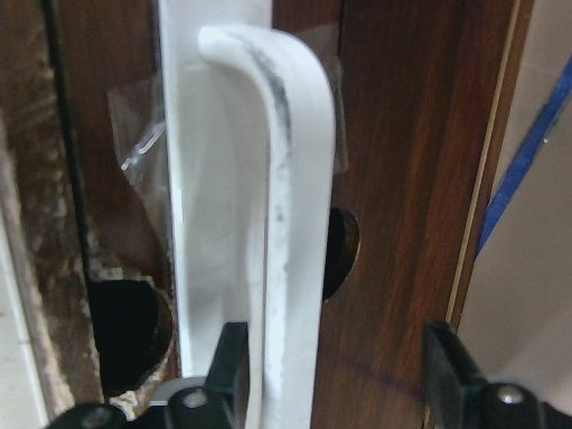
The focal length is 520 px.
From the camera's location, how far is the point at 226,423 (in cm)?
9.7

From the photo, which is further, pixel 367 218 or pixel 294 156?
pixel 367 218

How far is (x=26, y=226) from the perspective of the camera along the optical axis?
0.111m

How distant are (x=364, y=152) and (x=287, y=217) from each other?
7.6cm

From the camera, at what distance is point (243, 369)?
5.07 inches

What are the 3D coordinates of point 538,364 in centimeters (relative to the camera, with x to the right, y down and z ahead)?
(12.7, 7.5, 25.9)

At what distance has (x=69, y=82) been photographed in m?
0.106

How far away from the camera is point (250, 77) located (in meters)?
0.109

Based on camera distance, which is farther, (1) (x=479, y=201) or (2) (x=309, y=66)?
(1) (x=479, y=201)

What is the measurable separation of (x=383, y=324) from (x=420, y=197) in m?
0.060

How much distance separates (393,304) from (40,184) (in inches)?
6.44

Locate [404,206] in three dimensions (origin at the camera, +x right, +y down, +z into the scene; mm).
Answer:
(47, -3, 208)

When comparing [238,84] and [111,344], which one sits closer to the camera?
[238,84]

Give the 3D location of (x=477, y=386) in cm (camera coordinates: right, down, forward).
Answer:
(4.1, 3.7, 11.1)

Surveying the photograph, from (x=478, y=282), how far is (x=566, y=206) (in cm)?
6.4

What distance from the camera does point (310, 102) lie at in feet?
0.344

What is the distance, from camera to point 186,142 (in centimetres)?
12.3

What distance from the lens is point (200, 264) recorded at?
0.140 m

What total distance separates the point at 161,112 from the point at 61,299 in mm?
49

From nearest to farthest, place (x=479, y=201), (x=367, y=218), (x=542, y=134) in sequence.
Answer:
(x=367, y=218), (x=542, y=134), (x=479, y=201)

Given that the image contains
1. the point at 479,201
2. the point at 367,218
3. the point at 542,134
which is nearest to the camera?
the point at 367,218

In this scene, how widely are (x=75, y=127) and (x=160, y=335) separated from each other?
68 millimetres

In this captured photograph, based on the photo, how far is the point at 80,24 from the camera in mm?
104
